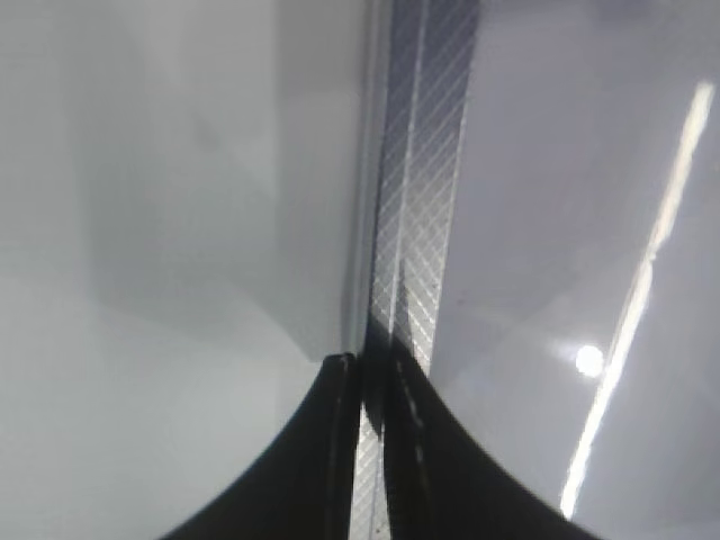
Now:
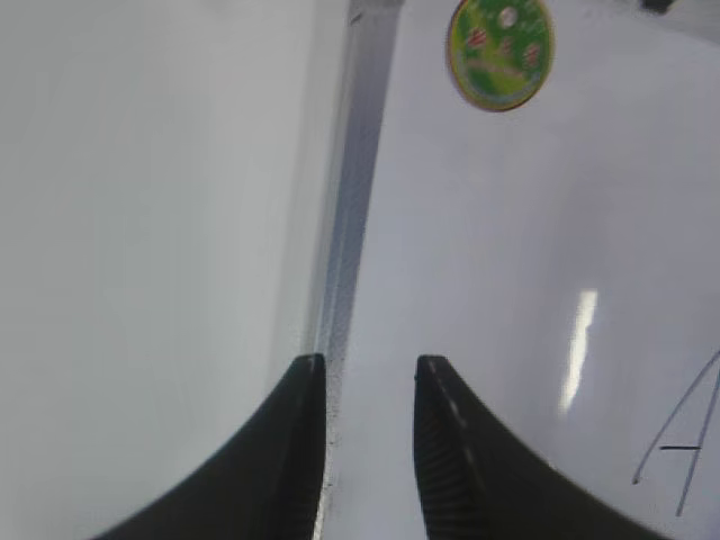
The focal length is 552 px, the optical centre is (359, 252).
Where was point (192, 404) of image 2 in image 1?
[120, 391]
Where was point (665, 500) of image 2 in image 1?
out of view
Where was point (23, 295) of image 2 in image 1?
out of view
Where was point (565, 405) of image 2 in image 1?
out of view
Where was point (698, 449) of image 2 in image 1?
out of view
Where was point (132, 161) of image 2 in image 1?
out of view
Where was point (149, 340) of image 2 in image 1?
[4, 299]
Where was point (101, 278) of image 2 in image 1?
out of view
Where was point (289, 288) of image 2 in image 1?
[260, 186]
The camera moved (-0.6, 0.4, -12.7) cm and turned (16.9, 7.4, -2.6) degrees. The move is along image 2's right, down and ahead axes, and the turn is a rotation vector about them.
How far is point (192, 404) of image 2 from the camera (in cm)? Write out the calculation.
Match in image 1: (120, 391)
Lens distortion: small
With the camera's turn undone = (120, 391) rotated by (-16.9, -7.4, 2.6) degrees = (-23, 587)
Disparity in x = -23 - 192 = -215 px
Pixels from centre = -23 - 359 = -382 px
Depth = (focal length * move right - pixels from centre * move ahead) / disparity = (552 * (-0.6) - (-382) * (-12.7)) / (-215) = (-331.2 - 4851.4) / (-215) = -5182.6 / (-215) = 24.1 cm
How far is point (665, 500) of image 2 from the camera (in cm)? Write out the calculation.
Match in image 1: out of view, so can't triangulate
Depth: about 33.8 cm
